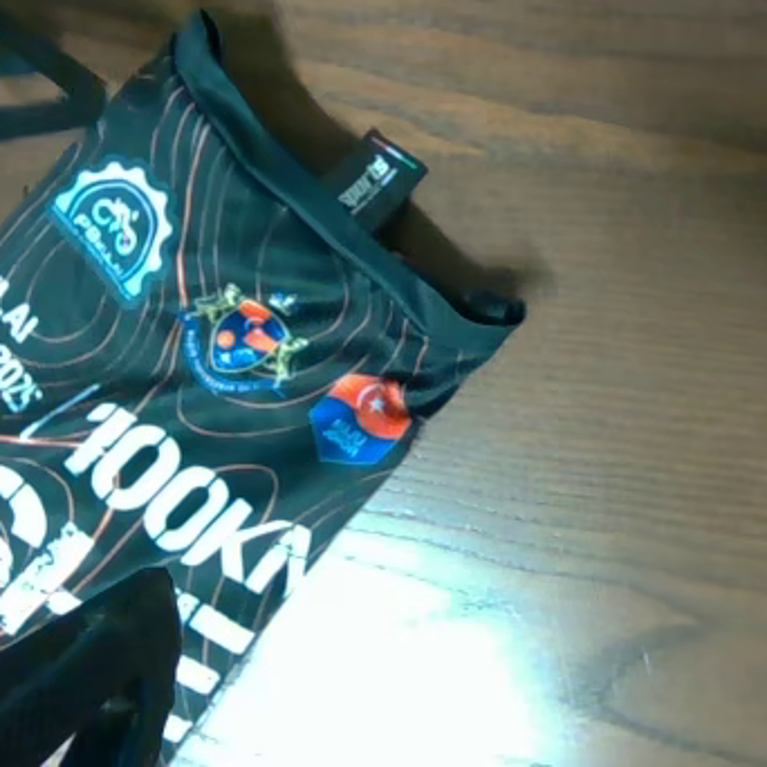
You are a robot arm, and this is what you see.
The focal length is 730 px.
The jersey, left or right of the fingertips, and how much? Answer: left 111 mm
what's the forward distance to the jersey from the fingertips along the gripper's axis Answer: 174 mm
